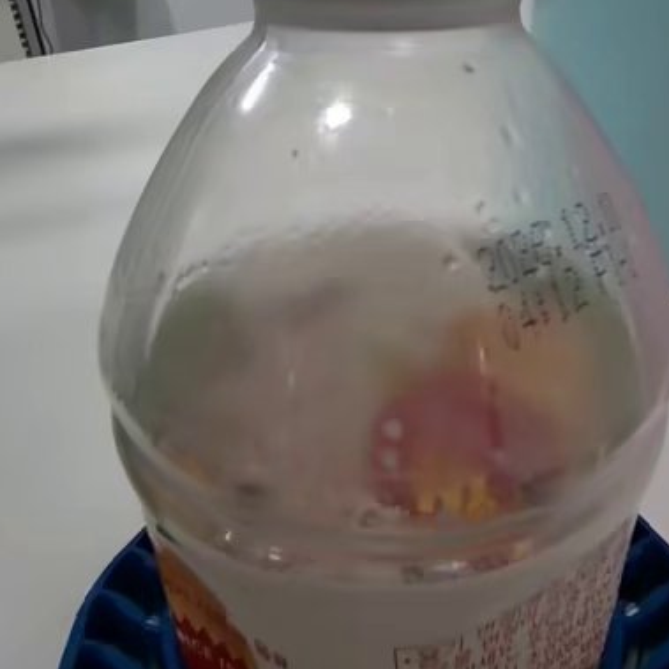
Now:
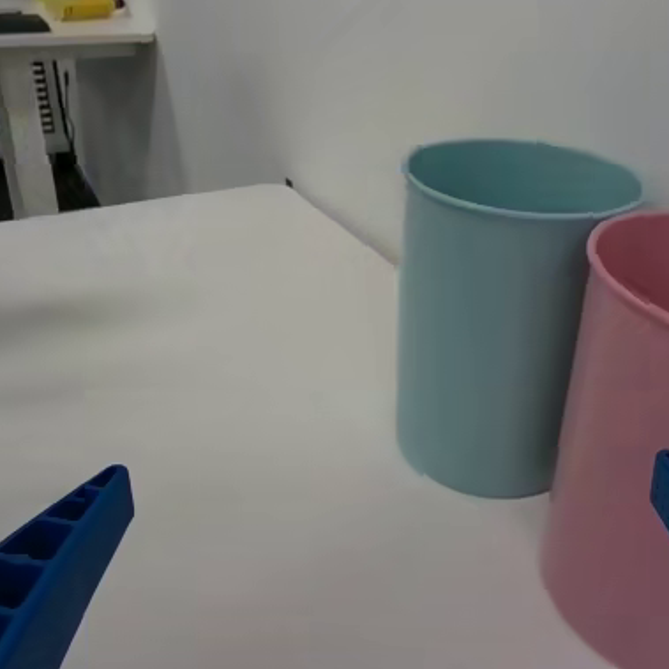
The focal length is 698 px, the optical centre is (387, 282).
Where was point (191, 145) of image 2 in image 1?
[182, 15]
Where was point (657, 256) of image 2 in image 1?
out of view
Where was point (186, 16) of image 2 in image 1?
out of view
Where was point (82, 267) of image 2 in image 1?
[64, 100]
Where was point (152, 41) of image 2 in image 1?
out of view
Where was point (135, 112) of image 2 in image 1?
out of view
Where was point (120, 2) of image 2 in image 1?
out of view
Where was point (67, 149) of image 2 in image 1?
hidden
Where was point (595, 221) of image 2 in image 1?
out of view
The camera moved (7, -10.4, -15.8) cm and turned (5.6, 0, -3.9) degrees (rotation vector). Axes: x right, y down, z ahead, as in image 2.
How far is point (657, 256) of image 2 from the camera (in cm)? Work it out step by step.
Same point in image 1: out of view, so can't triangulate
Estimated depth ≈ 41.7 cm
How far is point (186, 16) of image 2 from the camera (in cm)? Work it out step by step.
Same point in image 1: out of view, so can't triangulate
Estimated depth ≈ 137.5 cm
